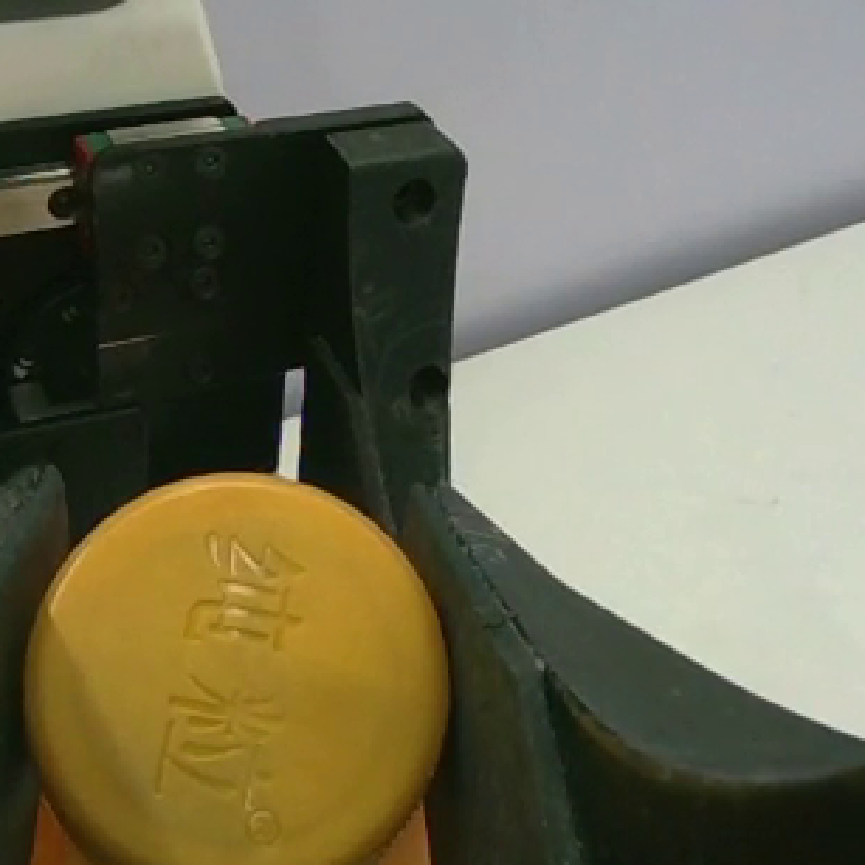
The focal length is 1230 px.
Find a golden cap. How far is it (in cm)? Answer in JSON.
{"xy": [235, 652], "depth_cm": 11.3}
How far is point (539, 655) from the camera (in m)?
0.092
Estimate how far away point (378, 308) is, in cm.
20.2
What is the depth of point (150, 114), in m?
0.203
